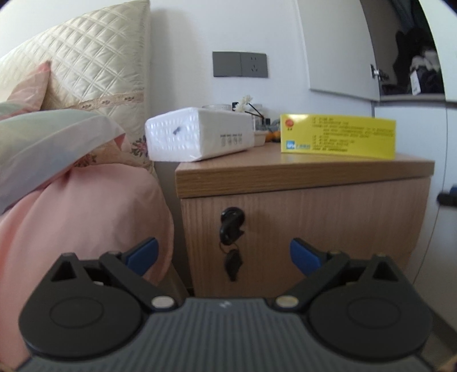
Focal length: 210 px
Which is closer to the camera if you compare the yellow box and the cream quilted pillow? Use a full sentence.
Of the yellow box and the cream quilted pillow, the lower depth value goes to the yellow box.
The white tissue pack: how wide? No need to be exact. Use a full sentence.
Edge to edge, the white tissue pack spans 2 inches.
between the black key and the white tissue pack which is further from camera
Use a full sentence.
Given the black key and the white tissue pack, the farther one from the lens is the white tissue pack.
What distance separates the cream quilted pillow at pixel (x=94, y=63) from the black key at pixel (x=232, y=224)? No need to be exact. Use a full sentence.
The Euclidean distance from the cream quilted pillow to the black key measures 20 inches.
